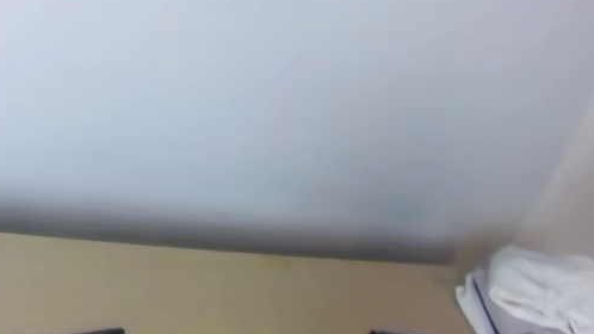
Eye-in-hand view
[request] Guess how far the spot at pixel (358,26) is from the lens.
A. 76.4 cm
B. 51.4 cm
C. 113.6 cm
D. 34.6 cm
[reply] B. 51.4 cm
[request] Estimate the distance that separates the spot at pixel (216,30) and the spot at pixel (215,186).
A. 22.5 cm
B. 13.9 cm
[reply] A. 22.5 cm
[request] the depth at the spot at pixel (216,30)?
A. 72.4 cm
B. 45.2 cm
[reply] B. 45.2 cm
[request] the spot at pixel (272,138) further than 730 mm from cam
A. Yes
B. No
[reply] B. No
